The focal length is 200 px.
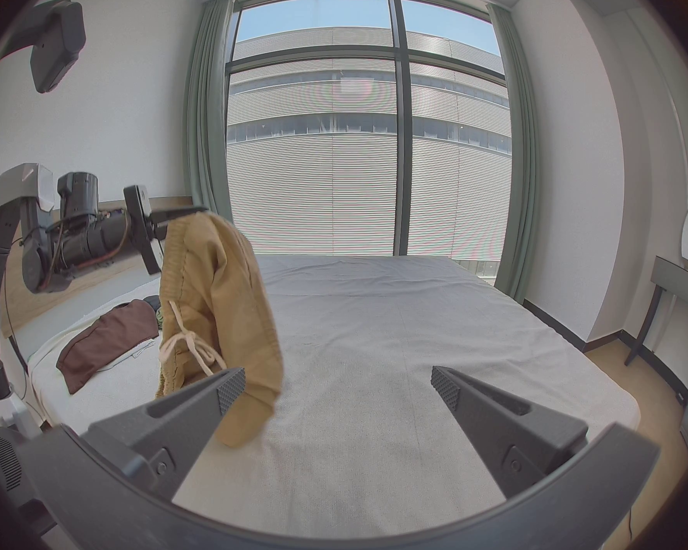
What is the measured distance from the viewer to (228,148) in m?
1.243

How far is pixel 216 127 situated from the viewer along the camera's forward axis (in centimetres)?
107.2

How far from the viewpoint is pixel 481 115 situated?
1.114m

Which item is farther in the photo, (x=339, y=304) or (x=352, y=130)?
(x=352, y=130)

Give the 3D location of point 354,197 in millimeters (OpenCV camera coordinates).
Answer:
(77, -579, 1438)

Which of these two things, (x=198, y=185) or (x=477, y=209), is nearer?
(x=198, y=185)

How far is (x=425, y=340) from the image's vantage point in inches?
21.06

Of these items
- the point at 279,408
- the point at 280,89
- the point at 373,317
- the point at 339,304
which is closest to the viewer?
the point at 279,408

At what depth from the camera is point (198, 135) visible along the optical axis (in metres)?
1.055

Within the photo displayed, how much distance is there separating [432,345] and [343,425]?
32.4 centimetres

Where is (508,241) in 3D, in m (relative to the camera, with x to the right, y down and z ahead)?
(1.307, -0.256, 1.309)

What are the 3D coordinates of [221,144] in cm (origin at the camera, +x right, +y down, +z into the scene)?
(-87.9, -94.0, 113.4)

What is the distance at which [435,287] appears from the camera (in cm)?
89.1

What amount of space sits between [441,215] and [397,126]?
2.424ft

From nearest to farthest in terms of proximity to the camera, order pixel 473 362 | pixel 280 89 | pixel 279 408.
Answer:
pixel 279 408, pixel 473 362, pixel 280 89

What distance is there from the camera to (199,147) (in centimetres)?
108.7

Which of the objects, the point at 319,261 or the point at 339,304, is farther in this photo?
the point at 319,261

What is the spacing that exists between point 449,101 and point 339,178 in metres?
1.066

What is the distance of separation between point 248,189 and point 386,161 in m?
1.065

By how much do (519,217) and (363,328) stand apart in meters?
1.558

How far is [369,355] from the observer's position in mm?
481

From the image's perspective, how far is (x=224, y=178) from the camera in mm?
1227

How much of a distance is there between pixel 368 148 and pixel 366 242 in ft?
2.360
